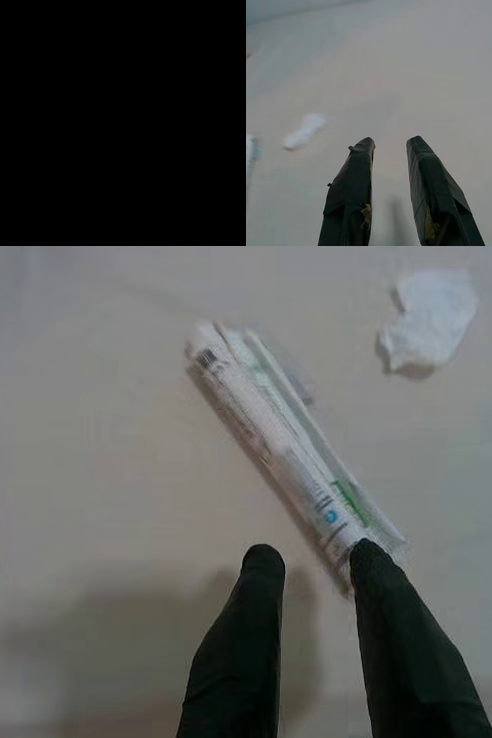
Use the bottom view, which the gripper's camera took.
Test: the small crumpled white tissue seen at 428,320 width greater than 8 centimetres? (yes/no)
No.
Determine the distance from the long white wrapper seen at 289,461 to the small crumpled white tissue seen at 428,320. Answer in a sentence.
I'd say 10.2 centimetres.
